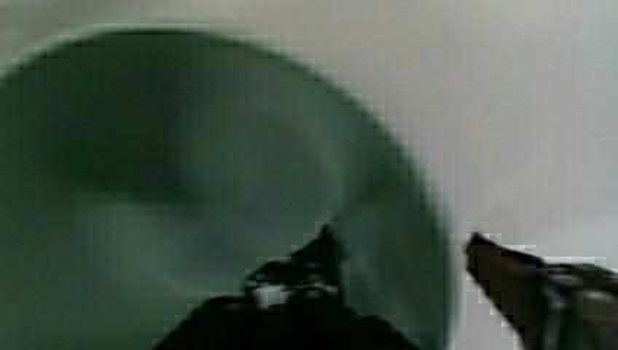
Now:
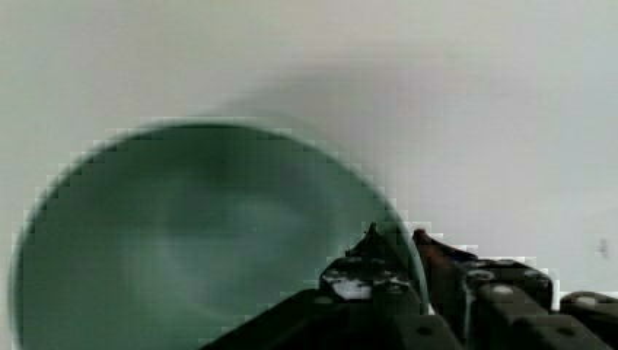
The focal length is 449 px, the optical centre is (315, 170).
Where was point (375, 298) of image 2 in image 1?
on the gripper
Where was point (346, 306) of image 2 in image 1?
on the gripper
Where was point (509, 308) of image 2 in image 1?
on the gripper
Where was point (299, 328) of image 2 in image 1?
on the gripper
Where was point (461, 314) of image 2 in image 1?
on the gripper
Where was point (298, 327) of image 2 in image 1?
on the gripper
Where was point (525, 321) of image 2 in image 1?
on the gripper
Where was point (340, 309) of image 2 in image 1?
on the gripper
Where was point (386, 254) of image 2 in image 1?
on the gripper
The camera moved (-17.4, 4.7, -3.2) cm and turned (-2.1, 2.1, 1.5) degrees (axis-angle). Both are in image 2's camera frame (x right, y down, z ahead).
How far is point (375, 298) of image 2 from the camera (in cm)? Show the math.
In image 1: it moves with the camera, so can't triangulate
Depth by eye ≈ 11.0 cm
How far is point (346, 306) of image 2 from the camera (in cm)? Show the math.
In image 1: it moves with the camera, so can't triangulate
Depth by eye ≈ 10.7 cm
